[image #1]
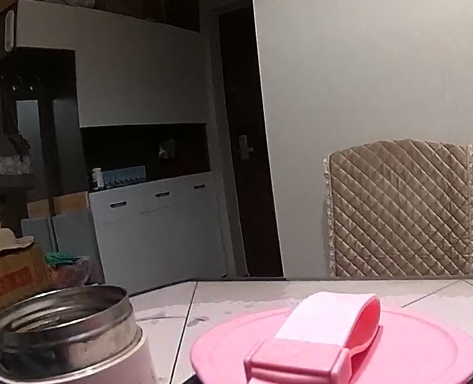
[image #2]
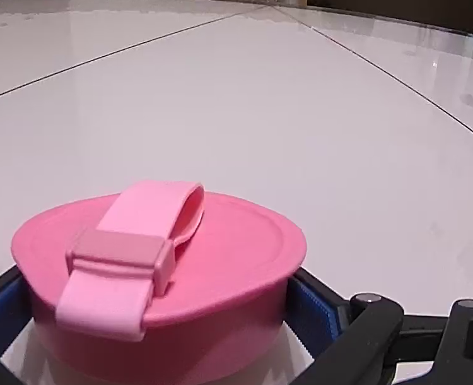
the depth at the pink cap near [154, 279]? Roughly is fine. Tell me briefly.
The depth is 0.1 m.

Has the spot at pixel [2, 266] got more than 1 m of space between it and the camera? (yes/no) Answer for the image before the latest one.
Yes

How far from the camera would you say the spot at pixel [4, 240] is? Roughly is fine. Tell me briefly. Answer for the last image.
It's 0.2 m away.

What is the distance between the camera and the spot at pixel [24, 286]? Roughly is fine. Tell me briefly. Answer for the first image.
Roughly 2.0 m.

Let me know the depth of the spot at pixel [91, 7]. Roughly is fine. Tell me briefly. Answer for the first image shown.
The spot at pixel [91, 7] sits about 2.5 m away.

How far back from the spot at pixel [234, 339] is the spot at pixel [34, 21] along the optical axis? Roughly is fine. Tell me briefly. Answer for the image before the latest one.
The gap is 2.0 m.

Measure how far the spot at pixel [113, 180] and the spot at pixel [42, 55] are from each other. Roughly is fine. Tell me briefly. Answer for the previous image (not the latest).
~0.9 m

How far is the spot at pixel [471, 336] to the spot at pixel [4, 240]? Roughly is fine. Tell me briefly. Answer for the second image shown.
0.2 m or so.

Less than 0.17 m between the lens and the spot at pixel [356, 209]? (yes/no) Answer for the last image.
No

